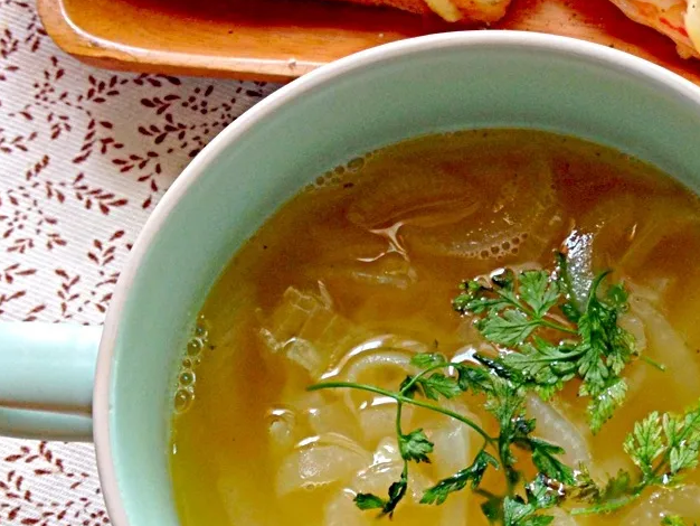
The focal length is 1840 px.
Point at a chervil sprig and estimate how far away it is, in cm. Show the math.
Position in the image: (555, 334)
Edge pixels: (463, 282), (626, 385)
Apparent span = √((626 - 463)² + (385 - 282)²) = 193 px
Actual span ≈ 2.7 cm
Distance = focal length · actual span / apparent span = 1840 · 2.7 / 193 = 25.7 cm
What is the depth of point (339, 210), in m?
0.264
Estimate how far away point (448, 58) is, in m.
0.244
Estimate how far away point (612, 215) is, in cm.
26.2
